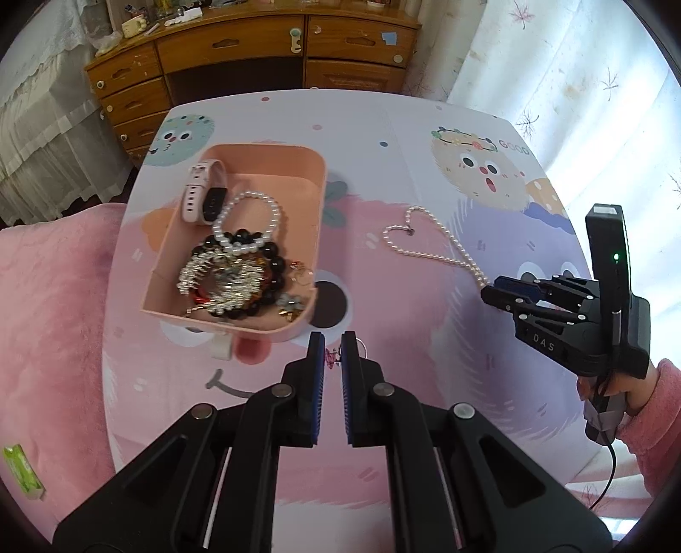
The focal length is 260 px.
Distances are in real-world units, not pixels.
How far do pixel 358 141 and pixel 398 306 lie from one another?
0.713 ft

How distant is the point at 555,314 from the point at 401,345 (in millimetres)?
137

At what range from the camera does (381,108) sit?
355 millimetres

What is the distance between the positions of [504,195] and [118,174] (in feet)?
4.96

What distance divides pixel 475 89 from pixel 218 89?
820 millimetres

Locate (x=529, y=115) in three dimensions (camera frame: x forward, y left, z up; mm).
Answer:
(353, -399, 309)

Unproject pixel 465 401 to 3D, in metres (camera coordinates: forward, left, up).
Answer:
(0.200, -0.123, -0.127)

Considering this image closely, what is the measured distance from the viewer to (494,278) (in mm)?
254

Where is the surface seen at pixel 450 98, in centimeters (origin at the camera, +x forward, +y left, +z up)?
(49.4, -28.3, 41.1)

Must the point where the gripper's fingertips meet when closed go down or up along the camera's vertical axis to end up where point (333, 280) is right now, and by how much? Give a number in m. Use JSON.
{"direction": "up", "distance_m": 0.023}

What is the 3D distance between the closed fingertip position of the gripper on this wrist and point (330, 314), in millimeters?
93

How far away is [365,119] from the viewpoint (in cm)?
33.7

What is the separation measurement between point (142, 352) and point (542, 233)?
1.694 ft

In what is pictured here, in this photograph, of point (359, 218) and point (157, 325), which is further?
point (359, 218)

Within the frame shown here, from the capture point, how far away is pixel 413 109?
365 mm

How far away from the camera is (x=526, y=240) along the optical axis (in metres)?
0.28

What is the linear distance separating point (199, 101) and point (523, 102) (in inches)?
25.10

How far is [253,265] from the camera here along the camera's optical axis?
0.21 metres

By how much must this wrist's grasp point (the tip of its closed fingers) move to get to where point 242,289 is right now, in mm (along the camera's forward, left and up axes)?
(61, 70, 17)

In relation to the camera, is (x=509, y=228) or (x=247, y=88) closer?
(x=509, y=228)

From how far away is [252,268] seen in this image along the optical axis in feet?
0.69

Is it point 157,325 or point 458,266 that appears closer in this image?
point 157,325

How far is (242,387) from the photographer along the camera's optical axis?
19.2 centimetres

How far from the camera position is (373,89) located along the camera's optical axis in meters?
0.77

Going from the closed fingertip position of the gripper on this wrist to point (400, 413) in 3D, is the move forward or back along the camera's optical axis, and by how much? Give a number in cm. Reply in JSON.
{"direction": "back", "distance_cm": 6.3}

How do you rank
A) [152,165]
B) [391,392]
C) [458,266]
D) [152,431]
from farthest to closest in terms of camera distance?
[152,165] > [458,266] > [152,431] > [391,392]

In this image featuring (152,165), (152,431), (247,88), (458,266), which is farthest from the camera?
(247,88)
